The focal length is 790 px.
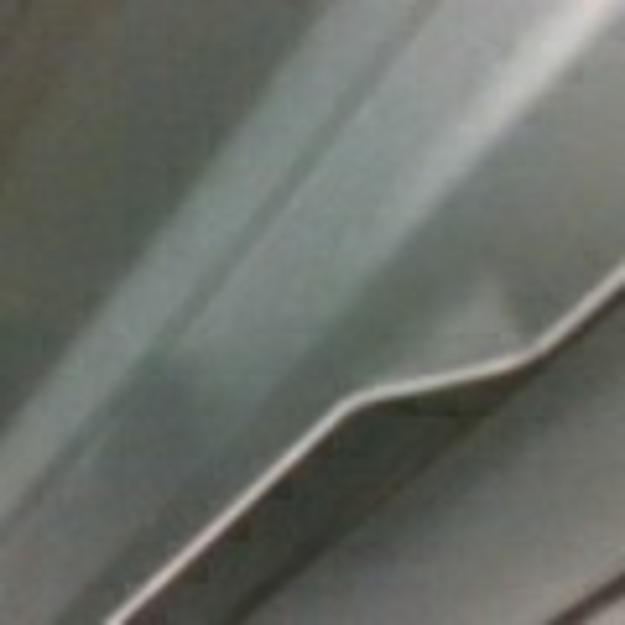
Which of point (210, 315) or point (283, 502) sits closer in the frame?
point (210, 315)

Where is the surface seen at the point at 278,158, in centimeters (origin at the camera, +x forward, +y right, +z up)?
(9.8, -0.7, 2.2)

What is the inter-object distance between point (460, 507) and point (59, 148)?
3.78 inches

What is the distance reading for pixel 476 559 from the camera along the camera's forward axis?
12.9cm

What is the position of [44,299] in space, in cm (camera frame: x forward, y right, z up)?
(13.8, -5.1, 0.7)

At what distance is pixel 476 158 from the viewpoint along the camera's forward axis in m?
0.071

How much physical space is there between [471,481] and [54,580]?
6.7 cm

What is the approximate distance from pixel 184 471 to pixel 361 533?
0.182ft

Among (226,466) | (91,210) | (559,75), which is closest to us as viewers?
(559,75)

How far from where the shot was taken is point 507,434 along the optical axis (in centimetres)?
13.0

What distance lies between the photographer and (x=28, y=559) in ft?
0.402

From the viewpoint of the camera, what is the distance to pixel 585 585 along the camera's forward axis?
115 millimetres

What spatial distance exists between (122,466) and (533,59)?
0.076 m

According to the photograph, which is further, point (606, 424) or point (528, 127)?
point (606, 424)

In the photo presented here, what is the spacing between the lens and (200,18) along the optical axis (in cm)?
11.9

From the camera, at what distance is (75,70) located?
5.85 inches

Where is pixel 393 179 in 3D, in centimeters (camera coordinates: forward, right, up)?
(8.0, 0.6, 1.6)

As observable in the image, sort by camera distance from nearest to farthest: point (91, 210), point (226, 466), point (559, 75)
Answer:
point (559, 75)
point (226, 466)
point (91, 210)

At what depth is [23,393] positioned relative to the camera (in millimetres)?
137

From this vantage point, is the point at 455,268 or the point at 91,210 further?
the point at 91,210

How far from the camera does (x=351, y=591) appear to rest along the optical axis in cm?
14.5

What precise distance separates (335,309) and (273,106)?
1.27 inches

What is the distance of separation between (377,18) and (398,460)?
8.1 cm
